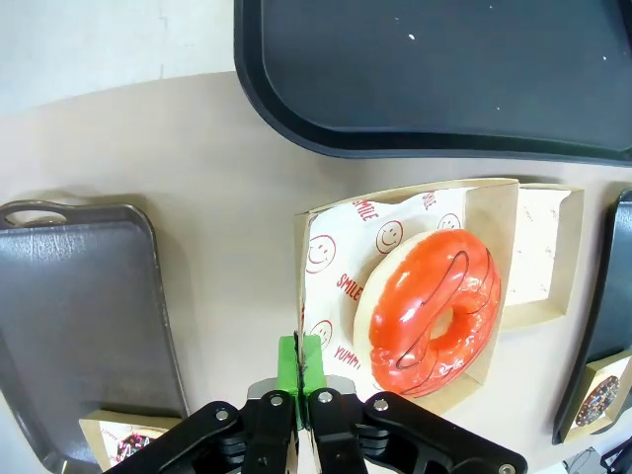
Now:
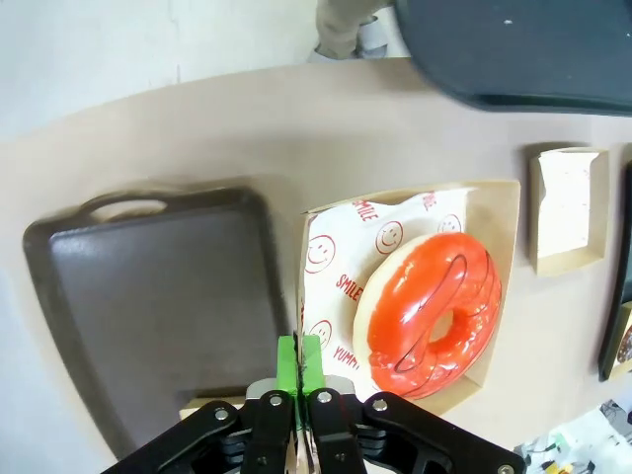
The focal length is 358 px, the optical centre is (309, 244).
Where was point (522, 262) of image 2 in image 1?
hidden
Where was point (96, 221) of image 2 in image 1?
[12, 225]
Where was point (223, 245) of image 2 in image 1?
[118, 262]
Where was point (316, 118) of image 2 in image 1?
[217, 135]
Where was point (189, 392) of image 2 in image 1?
[93, 402]
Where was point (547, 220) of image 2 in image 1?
hidden
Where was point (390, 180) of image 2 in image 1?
[296, 208]
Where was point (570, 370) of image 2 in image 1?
[519, 430]
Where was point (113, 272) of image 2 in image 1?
[26, 275]
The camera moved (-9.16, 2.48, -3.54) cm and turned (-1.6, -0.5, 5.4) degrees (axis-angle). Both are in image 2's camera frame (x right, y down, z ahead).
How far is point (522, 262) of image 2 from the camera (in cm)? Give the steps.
In image 1: hidden, so can't triangulate
Estimated depth ~ 38.4 cm
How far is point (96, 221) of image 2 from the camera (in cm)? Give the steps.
In image 1: (12, 225)
Lens distortion: too large to triangulate
Estimated depth ~ 32.6 cm
